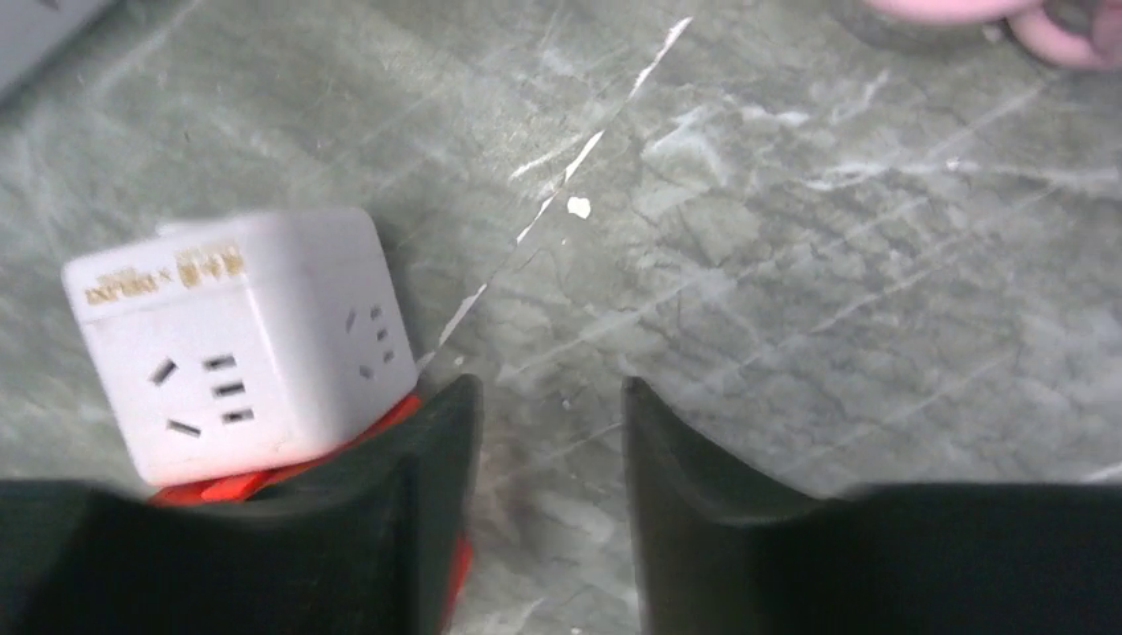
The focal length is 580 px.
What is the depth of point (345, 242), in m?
0.147
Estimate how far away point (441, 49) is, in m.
0.173
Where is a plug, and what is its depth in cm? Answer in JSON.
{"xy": [240, 314], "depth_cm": 12.4}
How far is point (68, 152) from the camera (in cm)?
19.2
